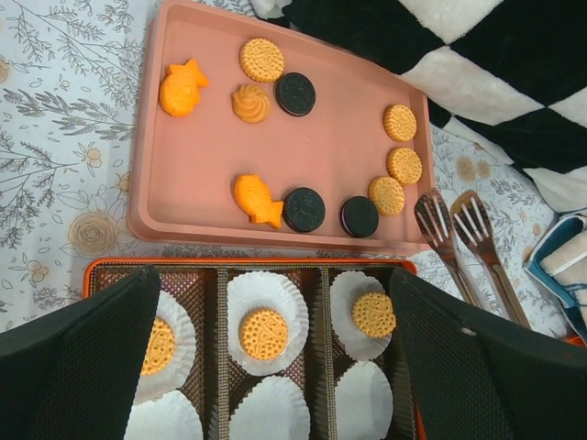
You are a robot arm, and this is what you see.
**Question:** How far back from the lens is the pink tray at (194,165)?
**Answer:** around 37.0 cm

**Question:** Figure out whether the spot at pixel (437,146) or the spot at pixel (252,215) is nearer the camera.
**Answer:** the spot at pixel (252,215)

**Question:** Compute the depth of the spot at pixel (123,182) in camera coordinates.
**Answer:** around 35.2 cm

**Question:** distance from camera to the spot at pixel (260,265)?
**Answer:** around 37.5 cm

**Question:** the depth at the spot at pixel (47,173)?
**Answer:** around 32.4 cm

**Question:** Do you think the spot at pixel (533,364) or the spot at pixel (315,23) is closer to the camera?
**Answer:** the spot at pixel (533,364)

